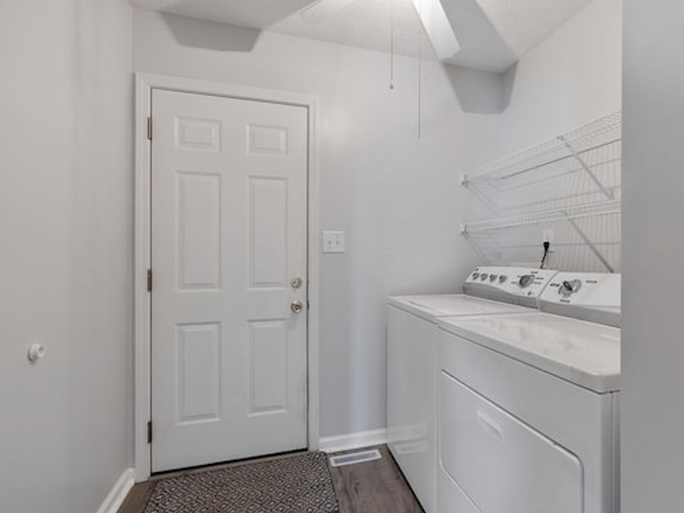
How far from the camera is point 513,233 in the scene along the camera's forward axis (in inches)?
83.7

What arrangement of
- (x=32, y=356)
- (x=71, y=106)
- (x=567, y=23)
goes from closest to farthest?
(x=32, y=356)
(x=71, y=106)
(x=567, y=23)

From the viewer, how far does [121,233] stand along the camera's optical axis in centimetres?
182

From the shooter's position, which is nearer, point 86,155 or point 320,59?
point 86,155

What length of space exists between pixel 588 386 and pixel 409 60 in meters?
2.17

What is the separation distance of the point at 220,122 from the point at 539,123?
1.84 metres

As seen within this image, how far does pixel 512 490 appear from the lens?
2.88ft

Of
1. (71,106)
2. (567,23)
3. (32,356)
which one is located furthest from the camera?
(567,23)

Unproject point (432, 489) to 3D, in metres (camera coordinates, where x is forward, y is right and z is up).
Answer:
(1.38, 0.38, -0.97)

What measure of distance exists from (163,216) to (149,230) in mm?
98

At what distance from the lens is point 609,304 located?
1177 mm

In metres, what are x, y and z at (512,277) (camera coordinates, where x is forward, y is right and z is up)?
(1.78, 0.93, -0.11)

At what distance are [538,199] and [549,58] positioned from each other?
2.64 feet

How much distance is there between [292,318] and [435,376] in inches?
37.9

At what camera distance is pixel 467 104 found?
7.46ft

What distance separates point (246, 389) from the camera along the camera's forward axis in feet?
6.55

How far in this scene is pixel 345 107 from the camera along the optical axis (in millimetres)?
2129

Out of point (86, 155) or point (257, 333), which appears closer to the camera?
point (86, 155)

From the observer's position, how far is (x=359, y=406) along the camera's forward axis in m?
2.10

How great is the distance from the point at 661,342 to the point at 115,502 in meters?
2.15

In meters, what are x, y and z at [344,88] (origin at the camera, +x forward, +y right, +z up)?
(2.13, 0.03, 1.02)

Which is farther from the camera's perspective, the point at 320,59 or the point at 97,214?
the point at 320,59

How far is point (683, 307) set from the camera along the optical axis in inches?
16.4
